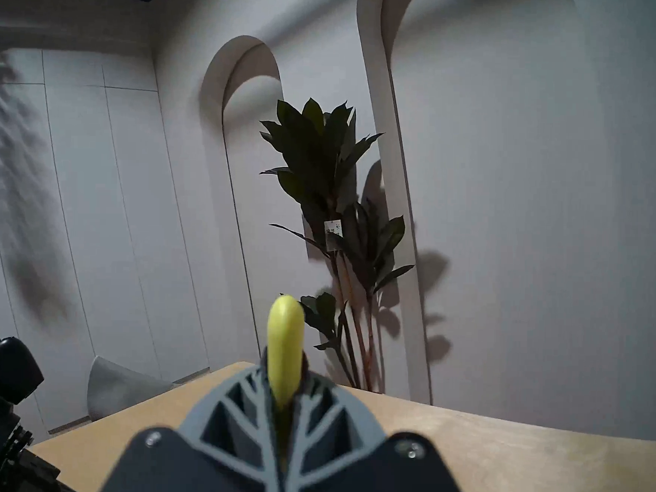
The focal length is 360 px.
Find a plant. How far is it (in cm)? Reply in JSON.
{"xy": [318, 145], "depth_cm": 138.0}
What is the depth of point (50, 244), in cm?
208.9
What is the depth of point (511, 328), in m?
1.38
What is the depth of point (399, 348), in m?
1.56
